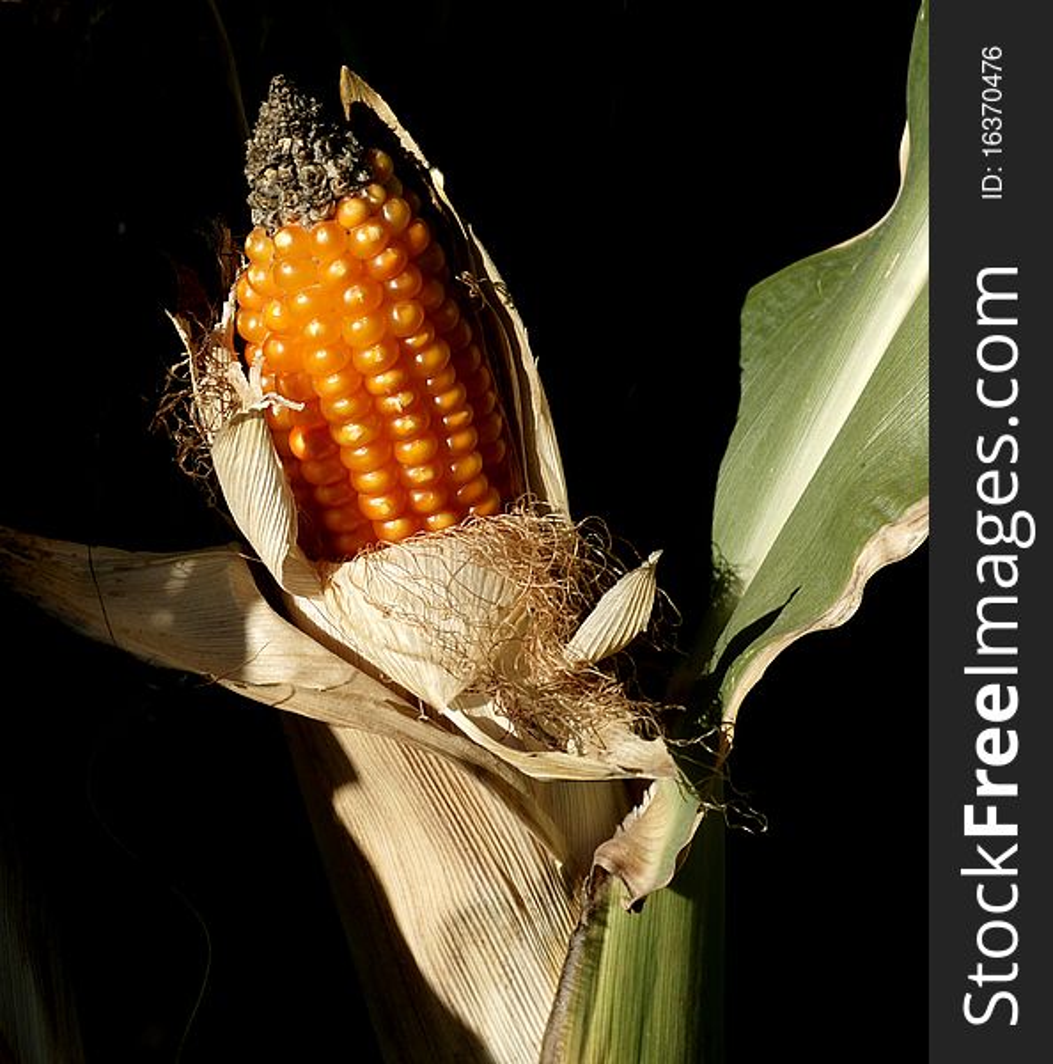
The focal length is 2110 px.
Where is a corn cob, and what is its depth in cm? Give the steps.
Position in the image: (360, 341)
Endpoints: (282, 78), (417, 529)
Size in pixels = sqrt((417 - 282)^2 + (529 - 78)^2) = 471 px
Actual size ≈ 9.0 cm
Depth = focal length * actual size / size in pixels = 2110 * 9.0 / 471 = 40.3 cm
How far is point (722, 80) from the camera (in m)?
0.512
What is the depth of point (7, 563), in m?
0.422
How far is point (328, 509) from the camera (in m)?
0.422
